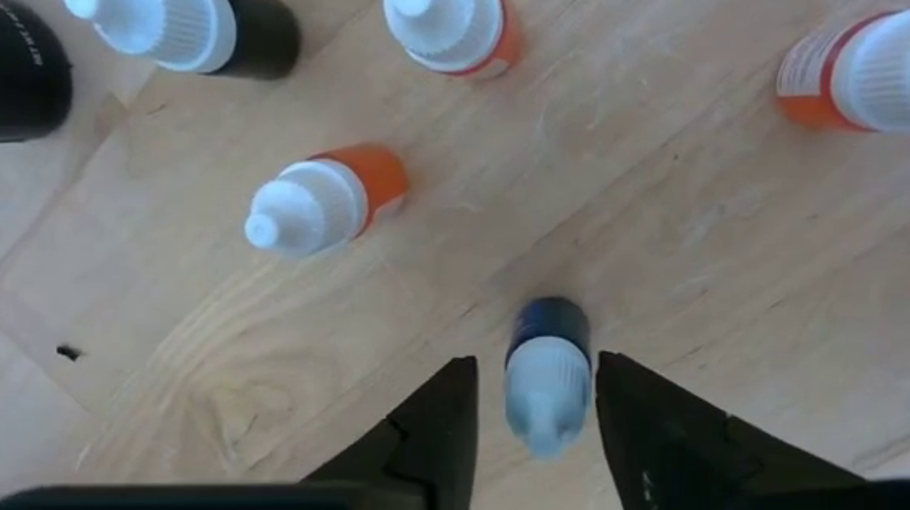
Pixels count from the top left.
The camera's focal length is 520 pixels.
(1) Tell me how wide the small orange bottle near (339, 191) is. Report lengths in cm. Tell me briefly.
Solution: The small orange bottle near (339, 191): about 1.8 cm.
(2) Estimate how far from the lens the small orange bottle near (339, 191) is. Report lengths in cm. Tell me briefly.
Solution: 9.8 cm, roughly.
